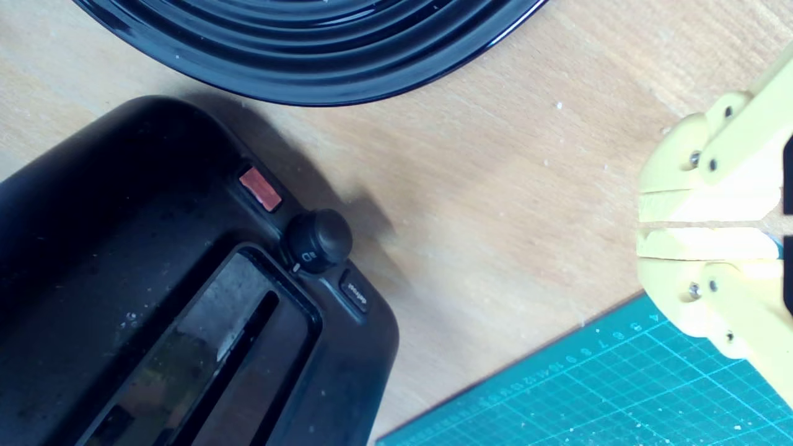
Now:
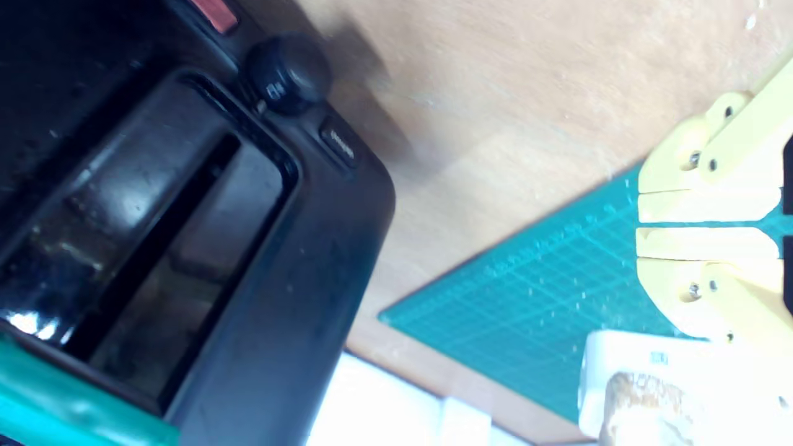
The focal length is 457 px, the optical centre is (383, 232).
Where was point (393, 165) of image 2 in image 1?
[397, 302]
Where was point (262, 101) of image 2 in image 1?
[297, 264]
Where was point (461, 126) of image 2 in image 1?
[455, 275]
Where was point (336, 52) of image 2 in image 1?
[353, 213]
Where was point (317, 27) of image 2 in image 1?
[339, 194]
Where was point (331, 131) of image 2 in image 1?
[348, 283]
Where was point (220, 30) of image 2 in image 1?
[269, 208]
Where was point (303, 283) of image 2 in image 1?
[323, 422]
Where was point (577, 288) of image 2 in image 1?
[565, 423]
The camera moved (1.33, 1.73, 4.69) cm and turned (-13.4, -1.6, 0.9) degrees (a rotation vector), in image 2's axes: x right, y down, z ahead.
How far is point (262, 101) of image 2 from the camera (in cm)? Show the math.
In image 1: (297, 264)
Lens distortion: small
With the camera's turn undone = (297, 264) rotated by (13.4, 1.6, -0.9) degrees = (309, 158)
Parallax in y = 158 - 101 = 57 px
Pixels from centre = 158 - 232 = -74 px
Depth = (focal length * move down - pixels from centre * move ahead) / parallax = (457 * 1.73 - (-74) * 4.69) / 57 = (790.61 - (-347.06)) / 57 = 1137.67 / 57 = 20.0 cm
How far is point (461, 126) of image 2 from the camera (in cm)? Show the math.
In image 1: (455, 275)
Lens distortion: small
With the camera's turn undone = (455, 275) rotated by (13.4, 1.6, -0.9) degrees = (468, 166)
Parallax in y = 166 - 126 = 40 px
Pixels from centre = 166 - 232 = -66 px
Depth = (focal length * move down - pixels from centre * move ahead) / parallax = (457 * 1.73 - (-66) * 4.69) / 40 = (790.61 - (-309.54)) / 40 = 1100.15 / 40 = 27.5 cm
